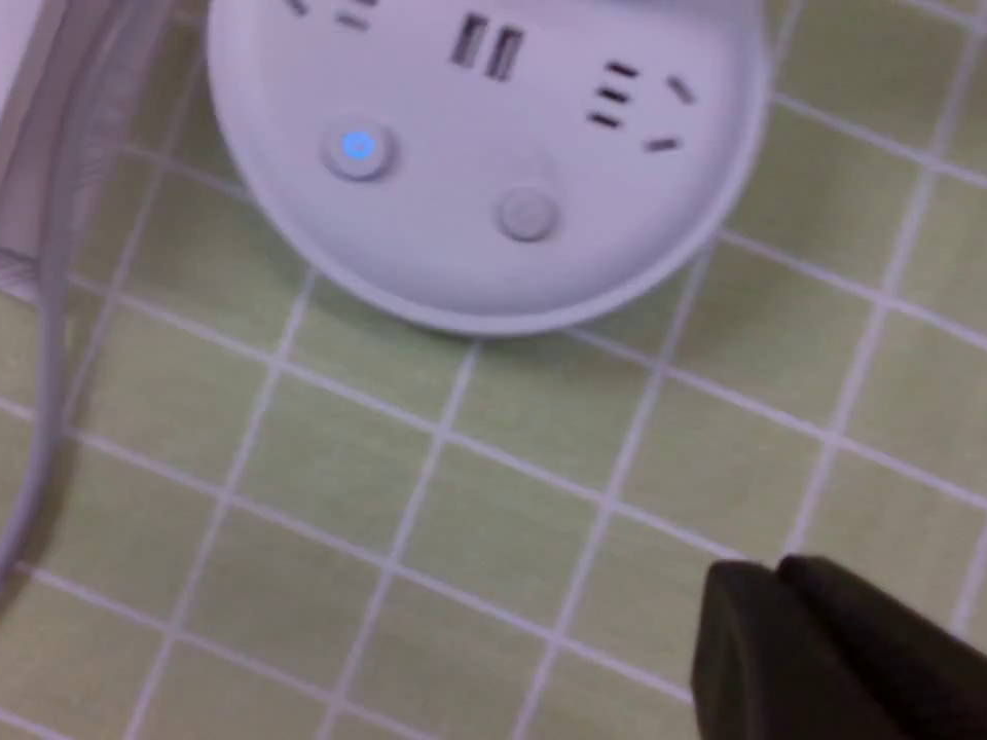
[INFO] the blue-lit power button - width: 1.7 centimeters
